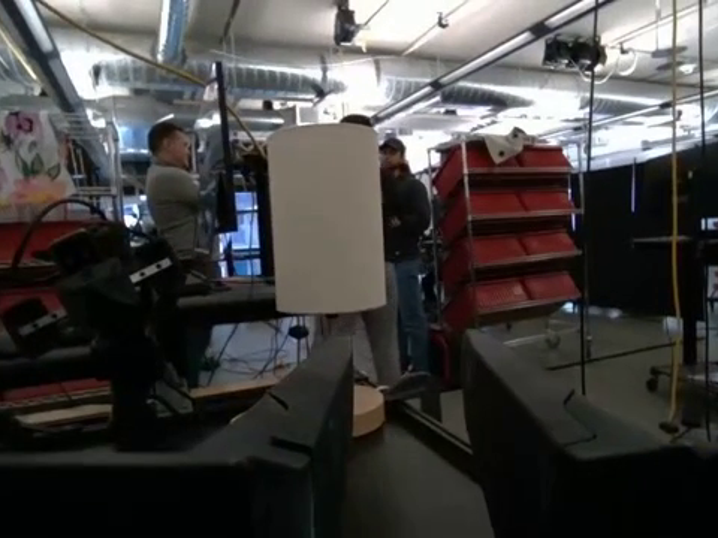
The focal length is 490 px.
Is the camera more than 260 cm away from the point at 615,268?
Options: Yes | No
Yes
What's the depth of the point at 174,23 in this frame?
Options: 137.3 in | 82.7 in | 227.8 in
137.3 in
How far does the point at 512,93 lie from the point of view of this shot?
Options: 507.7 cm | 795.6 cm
507.7 cm
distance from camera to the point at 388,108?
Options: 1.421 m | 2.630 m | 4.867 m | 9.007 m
4.867 m
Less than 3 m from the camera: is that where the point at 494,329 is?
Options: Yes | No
No
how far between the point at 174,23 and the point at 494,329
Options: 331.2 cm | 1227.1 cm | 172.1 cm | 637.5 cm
331.2 cm
